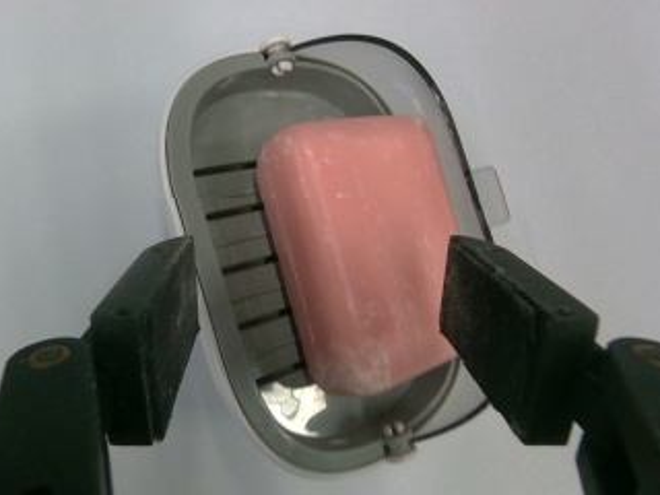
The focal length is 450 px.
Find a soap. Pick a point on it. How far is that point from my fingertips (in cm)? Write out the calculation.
Where the fingertips would meet: at (321, 273), depth: about 11.2 cm
Soap: at (361, 219), depth: about 13.5 cm
Ahead = object depth - fingertip depth = 13.5 - 11.2 = 2.3 cm
Right of the fingertips: about 1.4 cm
Down from the fingertips: about -1.5 cm
Total distance = sqrt(ahead^2 + right^2 + down^2) = sqrt(2.3^2 + 1.4^2 + (-1.5)^2) = 3.1 cm
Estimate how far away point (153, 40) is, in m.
0.189
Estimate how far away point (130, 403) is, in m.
0.070
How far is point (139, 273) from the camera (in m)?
0.081
